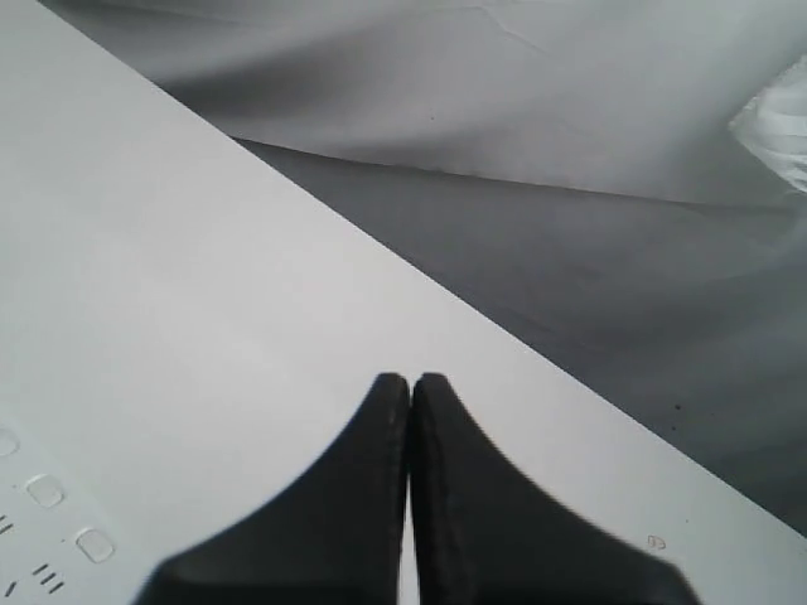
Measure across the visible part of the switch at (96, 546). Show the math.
Real size ≈ 1.9 cm
Edge pixels: (82, 532), (109, 559)
Apparent size = √((109 - 82)² + (559 - 532)²) = 38 px
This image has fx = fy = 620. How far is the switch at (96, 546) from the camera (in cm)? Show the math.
Distance from the camera = focal length × real size / apparent size = 620 × 1.9 / 38 = 31.0 cm
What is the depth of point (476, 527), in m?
0.07
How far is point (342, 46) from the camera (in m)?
0.86
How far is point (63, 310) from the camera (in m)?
0.44
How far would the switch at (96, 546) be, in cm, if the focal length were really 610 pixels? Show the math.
Distance from the camera = focal length × real size / apparent size = 610 × 1.9 / 38 = 30.5 cm
